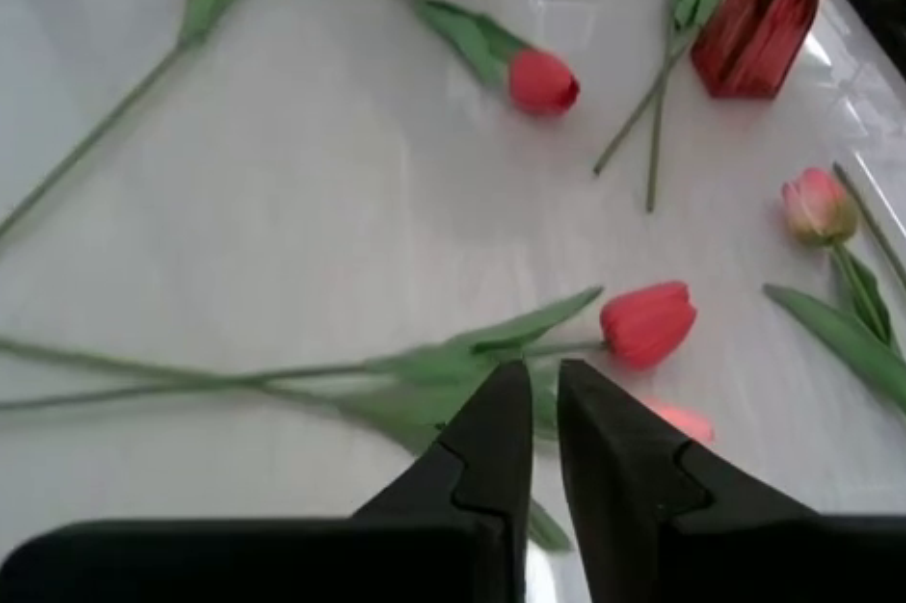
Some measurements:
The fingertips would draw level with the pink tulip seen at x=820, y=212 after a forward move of 9.6 inches.
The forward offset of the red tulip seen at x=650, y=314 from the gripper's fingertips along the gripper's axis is 6.5 inches.
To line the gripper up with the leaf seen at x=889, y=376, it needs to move 7.5 inches right.
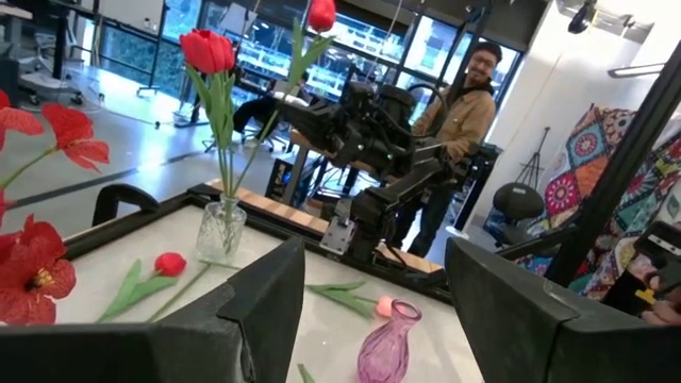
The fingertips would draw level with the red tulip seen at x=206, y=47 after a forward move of 12.9 inches.
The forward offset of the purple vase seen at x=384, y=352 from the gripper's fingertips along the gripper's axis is 8.5 inches.
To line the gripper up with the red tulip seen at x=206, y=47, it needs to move 6.6 inches left.
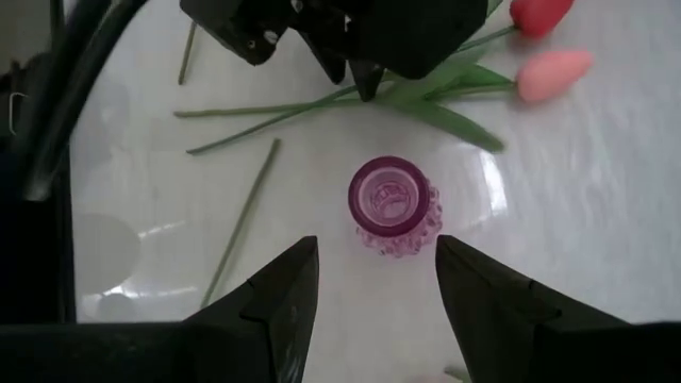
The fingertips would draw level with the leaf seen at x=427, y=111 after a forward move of 7.0 inches.
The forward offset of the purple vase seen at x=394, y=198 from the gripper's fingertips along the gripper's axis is 2.2 inches.
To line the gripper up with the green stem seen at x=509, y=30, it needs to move 4.6 inches right.
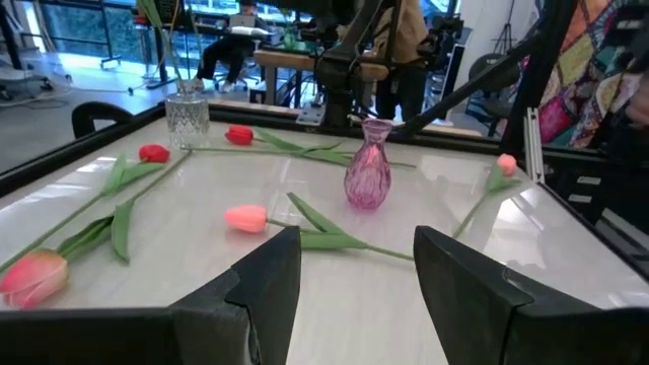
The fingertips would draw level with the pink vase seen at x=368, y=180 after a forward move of 11.2 inches.
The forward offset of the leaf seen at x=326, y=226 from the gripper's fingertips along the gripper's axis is 8.5 inches.
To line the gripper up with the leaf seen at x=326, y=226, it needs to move 0.5 inches left.
